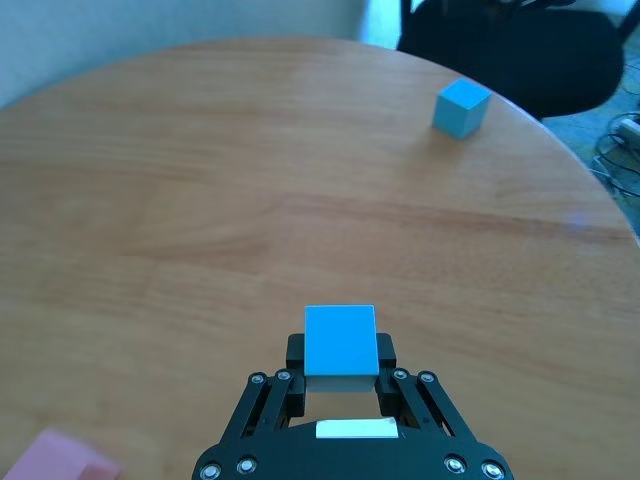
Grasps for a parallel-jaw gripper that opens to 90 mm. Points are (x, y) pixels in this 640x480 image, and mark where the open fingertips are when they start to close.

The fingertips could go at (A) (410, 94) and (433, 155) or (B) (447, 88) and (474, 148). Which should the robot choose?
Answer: B

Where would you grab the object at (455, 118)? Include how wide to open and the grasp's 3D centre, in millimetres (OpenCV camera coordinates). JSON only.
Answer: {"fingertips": [[411, 110], [503, 134]], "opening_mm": 77, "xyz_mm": [115, -100, 320]}

